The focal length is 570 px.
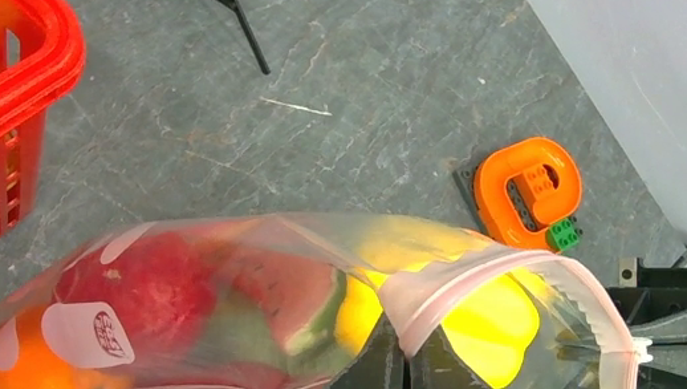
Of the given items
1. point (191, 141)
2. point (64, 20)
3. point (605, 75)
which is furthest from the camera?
point (605, 75)

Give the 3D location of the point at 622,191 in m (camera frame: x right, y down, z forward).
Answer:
(0.356, -0.005, 0.695)

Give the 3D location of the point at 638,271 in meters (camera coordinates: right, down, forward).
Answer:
(0.171, 0.044, 0.312)

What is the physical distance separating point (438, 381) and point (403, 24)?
60.4 centimetres

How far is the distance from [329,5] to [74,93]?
262mm

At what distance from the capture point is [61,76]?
0.258 metres

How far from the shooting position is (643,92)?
0.704 metres

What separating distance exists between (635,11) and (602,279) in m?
0.326

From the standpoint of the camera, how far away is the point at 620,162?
0.711 metres

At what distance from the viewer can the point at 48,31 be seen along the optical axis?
0.257 m

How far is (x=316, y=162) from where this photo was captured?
1.820ft

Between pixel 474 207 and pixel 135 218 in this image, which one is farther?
pixel 474 207

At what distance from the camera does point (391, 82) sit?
0.618 meters

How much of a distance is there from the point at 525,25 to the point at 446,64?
0.496 feet

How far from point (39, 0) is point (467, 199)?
43.6 cm

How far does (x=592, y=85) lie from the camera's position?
0.734 m

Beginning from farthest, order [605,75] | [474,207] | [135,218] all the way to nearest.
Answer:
1. [605,75]
2. [474,207]
3. [135,218]

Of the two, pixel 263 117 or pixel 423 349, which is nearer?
pixel 423 349

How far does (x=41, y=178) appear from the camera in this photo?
1.536 feet

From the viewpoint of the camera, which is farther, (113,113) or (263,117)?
(263,117)

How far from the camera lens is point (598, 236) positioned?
65.5 centimetres

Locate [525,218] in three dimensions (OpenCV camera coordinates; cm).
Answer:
(19.7, 2.5, 59.9)

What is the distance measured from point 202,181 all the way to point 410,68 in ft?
0.859
